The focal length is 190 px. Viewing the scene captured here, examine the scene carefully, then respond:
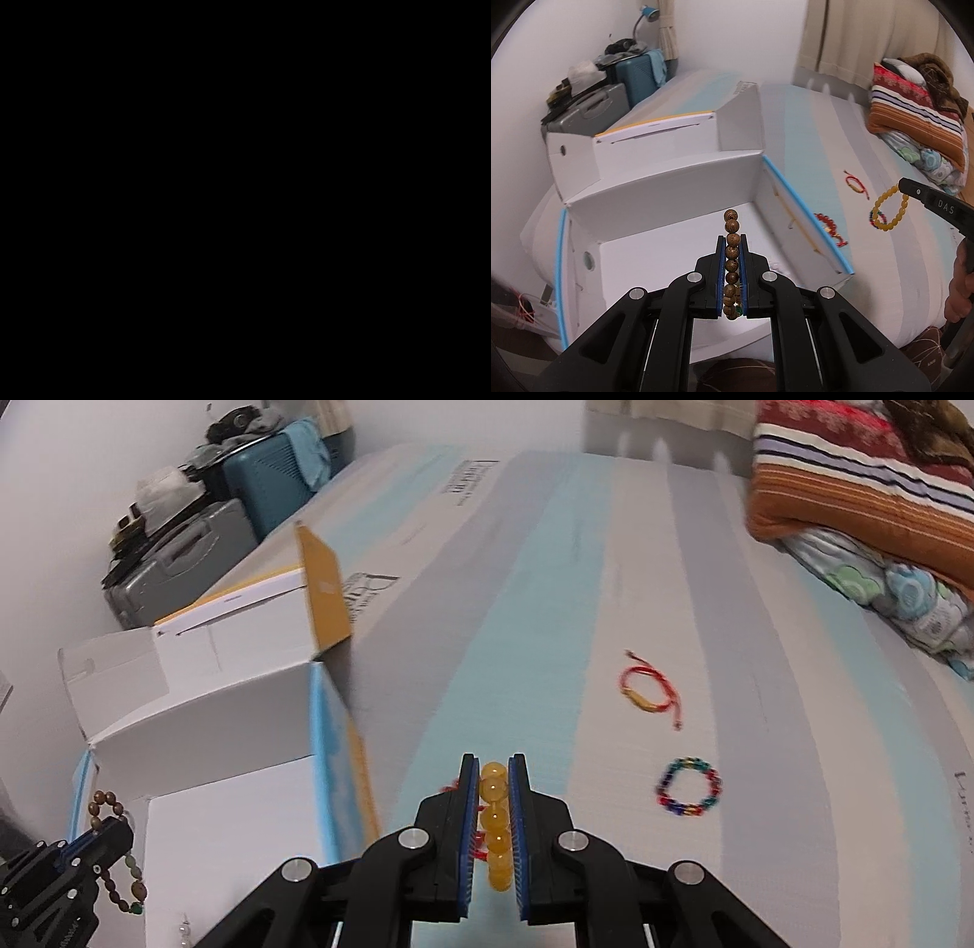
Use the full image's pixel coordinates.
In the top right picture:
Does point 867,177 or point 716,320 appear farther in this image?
point 867,177

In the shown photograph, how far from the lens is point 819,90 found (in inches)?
40.21

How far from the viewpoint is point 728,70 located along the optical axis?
105.1cm

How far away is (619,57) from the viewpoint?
25.53 inches

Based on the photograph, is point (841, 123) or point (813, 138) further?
point (841, 123)

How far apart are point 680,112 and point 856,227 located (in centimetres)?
74.2

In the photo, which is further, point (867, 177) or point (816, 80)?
point (816, 80)

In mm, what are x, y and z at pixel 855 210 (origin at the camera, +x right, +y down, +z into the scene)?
(308, 30, 384)

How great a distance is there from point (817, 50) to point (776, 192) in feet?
3.48

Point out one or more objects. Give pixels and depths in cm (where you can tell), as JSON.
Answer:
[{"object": "open white box", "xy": [660, 193], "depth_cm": 27.3}, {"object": "wooden bead bracelet", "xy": [732, 242]}]

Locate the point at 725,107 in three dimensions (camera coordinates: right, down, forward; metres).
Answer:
(-0.012, -0.219, 0.412)

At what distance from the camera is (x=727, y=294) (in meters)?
0.10

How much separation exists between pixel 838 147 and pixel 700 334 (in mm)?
703

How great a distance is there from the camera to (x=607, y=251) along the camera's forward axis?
0.28 metres

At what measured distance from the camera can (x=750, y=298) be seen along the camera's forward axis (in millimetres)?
64

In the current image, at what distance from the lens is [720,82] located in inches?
37.01

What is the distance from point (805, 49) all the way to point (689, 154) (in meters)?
0.98

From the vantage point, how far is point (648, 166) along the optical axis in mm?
445
